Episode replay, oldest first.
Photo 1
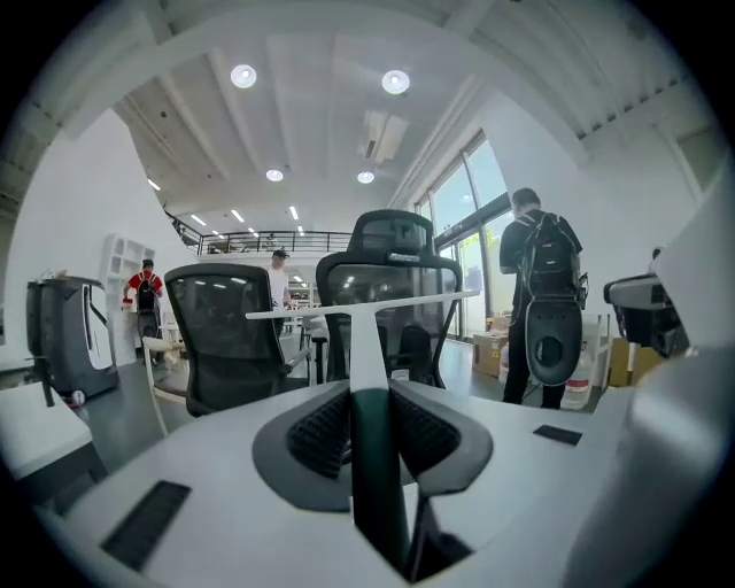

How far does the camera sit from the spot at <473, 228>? 310 cm
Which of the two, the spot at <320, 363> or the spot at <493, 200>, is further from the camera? The spot at <493, 200>
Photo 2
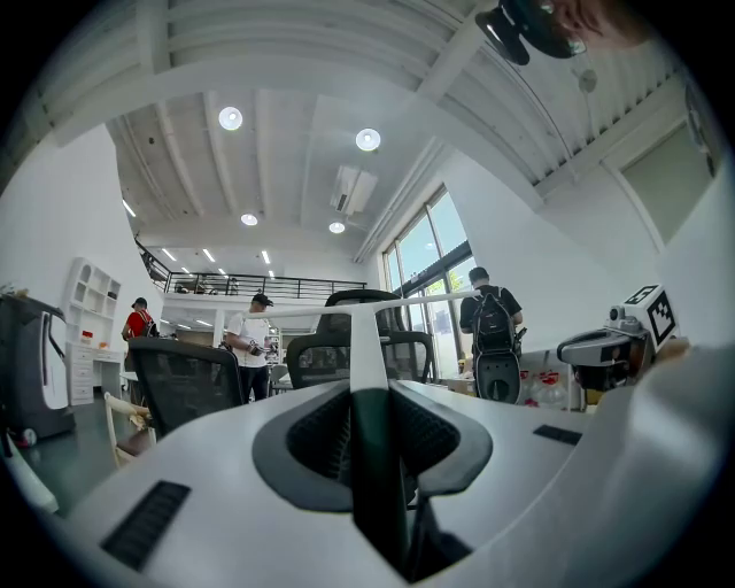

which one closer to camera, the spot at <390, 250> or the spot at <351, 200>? The spot at <351, 200>
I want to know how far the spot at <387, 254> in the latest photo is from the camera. 598 cm
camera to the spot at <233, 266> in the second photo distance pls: 623 cm
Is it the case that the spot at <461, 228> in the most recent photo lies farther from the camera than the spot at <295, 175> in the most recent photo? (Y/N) N
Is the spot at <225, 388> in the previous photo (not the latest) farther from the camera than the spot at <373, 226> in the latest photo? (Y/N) N
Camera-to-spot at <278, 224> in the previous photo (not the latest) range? 610 cm
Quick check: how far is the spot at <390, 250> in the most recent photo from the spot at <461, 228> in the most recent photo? 288 cm
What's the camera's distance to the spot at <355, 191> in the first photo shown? 588 cm
